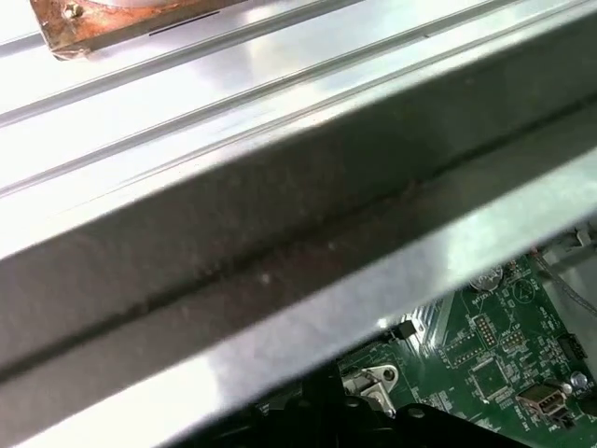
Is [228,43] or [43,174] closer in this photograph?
[43,174]

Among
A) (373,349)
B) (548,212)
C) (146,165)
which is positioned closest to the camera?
(548,212)

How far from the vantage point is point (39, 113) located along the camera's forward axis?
20.1 cm

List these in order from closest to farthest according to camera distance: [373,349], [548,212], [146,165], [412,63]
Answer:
[548,212] → [373,349] → [146,165] → [412,63]

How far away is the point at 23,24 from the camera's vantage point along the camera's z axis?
0.21 metres

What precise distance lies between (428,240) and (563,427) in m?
0.21

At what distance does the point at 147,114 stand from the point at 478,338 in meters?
0.21

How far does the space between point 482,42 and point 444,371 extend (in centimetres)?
20.7

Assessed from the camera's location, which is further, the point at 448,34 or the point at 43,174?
the point at 448,34

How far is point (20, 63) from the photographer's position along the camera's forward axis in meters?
0.20

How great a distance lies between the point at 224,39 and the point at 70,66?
8.9 cm

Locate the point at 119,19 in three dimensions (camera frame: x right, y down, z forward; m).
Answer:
(-0.101, -0.119, 0.207)

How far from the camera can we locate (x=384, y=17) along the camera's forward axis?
9.28 inches

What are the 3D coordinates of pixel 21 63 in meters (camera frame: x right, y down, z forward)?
(-0.155, -0.093, 0.205)

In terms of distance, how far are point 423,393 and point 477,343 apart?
0.123 ft

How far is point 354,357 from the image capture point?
0.17 metres

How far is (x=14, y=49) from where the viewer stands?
206mm

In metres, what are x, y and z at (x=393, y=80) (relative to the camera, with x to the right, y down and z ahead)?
(0.059, -0.092, 0.228)

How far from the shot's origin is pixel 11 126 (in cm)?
19.8

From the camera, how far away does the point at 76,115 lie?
203 millimetres

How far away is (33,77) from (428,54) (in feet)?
0.77

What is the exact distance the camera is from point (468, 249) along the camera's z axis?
32 millimetres

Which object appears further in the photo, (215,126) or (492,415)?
(215,126)
